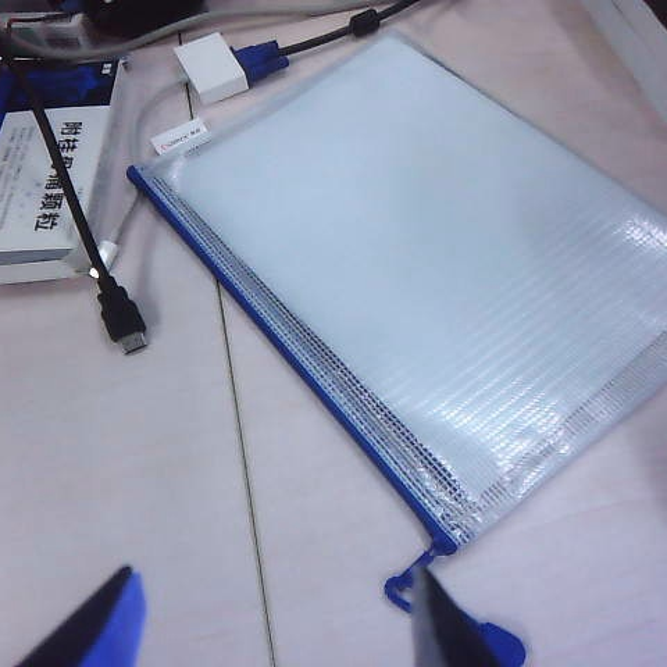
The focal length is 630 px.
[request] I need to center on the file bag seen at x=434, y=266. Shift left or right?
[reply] right
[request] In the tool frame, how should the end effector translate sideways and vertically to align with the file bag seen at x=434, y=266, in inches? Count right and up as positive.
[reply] [2.7, -2.8]
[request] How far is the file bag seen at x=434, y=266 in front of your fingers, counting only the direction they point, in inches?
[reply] 11.5
